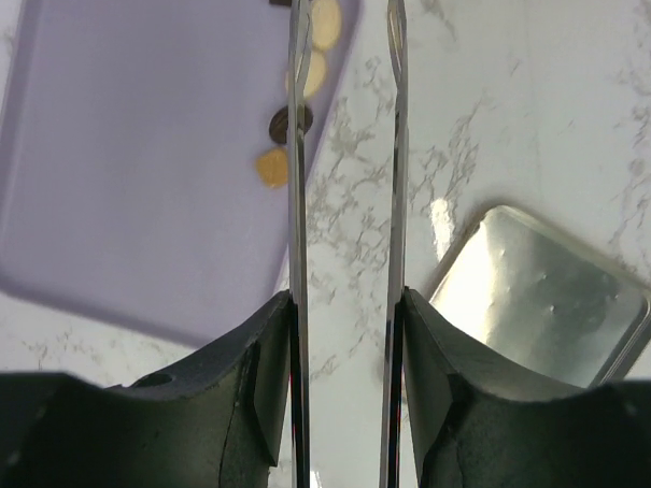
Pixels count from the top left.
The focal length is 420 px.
In the camera's view, which way, right or left, should the chocolate seen at (278,127) be pushed to move it away from the gripper?
left
Would the part of the lilac plastic board seen at (142,224) survive a crop that discards the right half of the image?
yes
